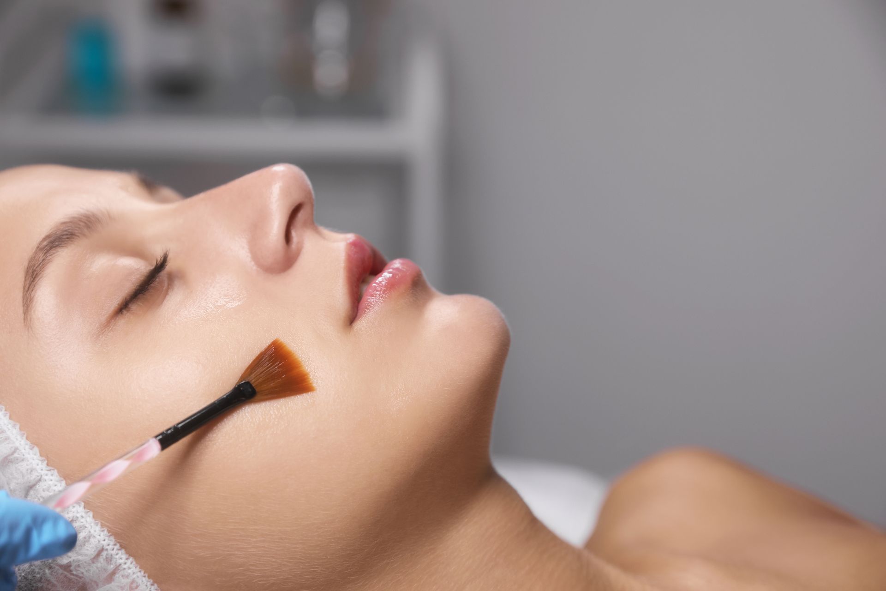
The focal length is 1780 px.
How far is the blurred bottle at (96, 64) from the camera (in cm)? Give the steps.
Endpoints: (87, 16), (97, 113)
Physical size ≈ 5.9 cm
Size in pixels = √((97 − 87)² + (113 − 16)²) = 98 px
Distance from the camera = focal length × physical size / size in pixels = 1780 × 5.9 / 98 = 107.2 cm
